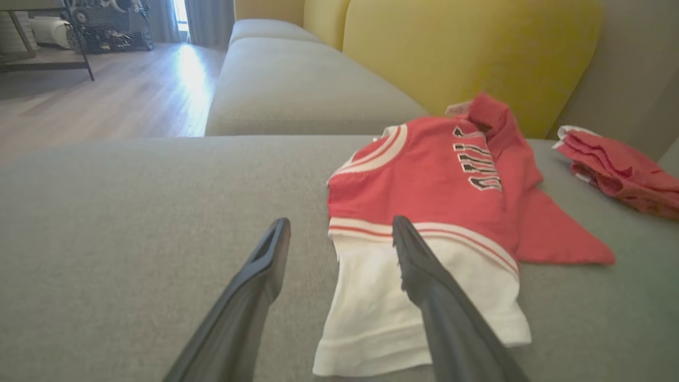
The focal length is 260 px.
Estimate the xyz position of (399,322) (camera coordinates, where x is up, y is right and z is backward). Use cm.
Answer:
(-7.4, 3.7, -15.9)

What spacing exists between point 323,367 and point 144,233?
172 millimetres

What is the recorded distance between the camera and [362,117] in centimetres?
59.5

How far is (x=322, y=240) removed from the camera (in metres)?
0.21

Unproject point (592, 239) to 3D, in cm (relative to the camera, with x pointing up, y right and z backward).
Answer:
(-3.5, 24.3, -23.8)

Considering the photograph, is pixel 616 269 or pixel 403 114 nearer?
pixel 616 269

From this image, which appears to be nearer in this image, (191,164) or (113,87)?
(191,164)

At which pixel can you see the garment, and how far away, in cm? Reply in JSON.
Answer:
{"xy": [424, 185], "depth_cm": 25.0}

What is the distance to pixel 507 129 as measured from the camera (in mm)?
310

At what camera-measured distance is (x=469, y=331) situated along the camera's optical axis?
6.1 cm

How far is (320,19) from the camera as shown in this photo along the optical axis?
1.76 metres

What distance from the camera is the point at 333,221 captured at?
21.4 cm

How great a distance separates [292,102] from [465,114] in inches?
14.87

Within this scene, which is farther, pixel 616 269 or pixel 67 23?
pixel 67 23

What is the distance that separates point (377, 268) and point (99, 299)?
0.18m

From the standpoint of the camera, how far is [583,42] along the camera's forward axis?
0.56 metres

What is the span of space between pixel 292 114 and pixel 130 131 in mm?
1004

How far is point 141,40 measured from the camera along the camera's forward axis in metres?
2.39
